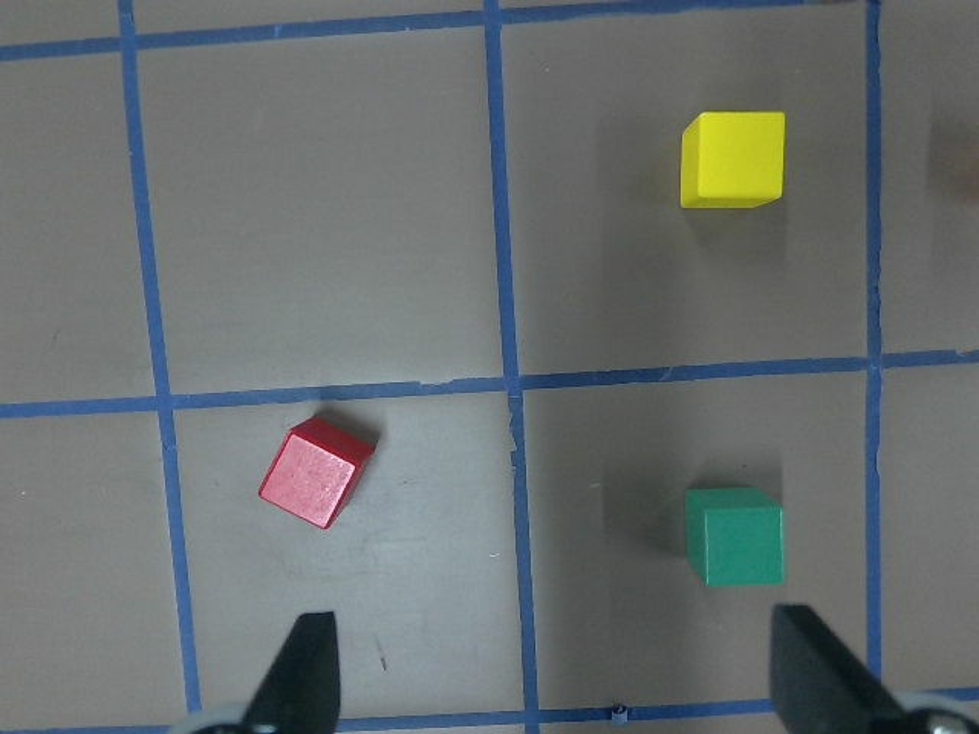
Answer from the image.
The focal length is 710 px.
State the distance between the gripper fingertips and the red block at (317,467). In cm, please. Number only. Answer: 30.4
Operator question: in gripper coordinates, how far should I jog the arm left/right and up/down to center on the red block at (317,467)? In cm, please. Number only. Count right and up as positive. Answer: (-12.3, -3.4)
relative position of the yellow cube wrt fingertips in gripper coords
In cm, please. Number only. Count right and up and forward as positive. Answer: (12.5, 14.8, 27.6)
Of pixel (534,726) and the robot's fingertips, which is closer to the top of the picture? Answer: the robot's fingertips
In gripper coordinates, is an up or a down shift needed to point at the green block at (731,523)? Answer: down
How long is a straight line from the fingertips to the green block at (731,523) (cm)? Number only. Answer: 30.7
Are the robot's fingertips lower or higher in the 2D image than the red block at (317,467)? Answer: lower
